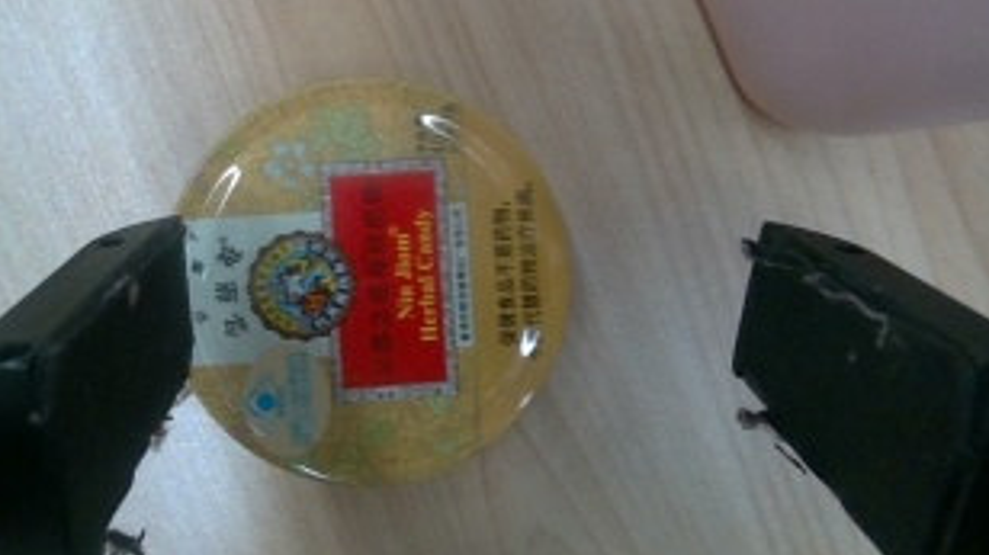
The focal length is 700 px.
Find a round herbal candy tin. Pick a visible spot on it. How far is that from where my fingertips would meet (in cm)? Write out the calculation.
Where the fingertips would meet: pixel (449, 267), depth: about 11.2 cm
Round herbal candy tin: pixel (377, 248), depth: about 11.9 cm
Forward = object depth - fingertip depth = 11.9 - 11.2 = 0.7 cm
Right of the fingertips: about -1.2 cm
Down from the fingertips: about -0.3 cm
Distance = sqrt(forward^2 + right^2 + down^2) = sqrt(0.7^2 + (-1.2)^2 + (-0.3)^2) = 1.4 cm
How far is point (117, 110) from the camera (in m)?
0.138
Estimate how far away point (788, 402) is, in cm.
8.6
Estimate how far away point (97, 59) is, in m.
0.137
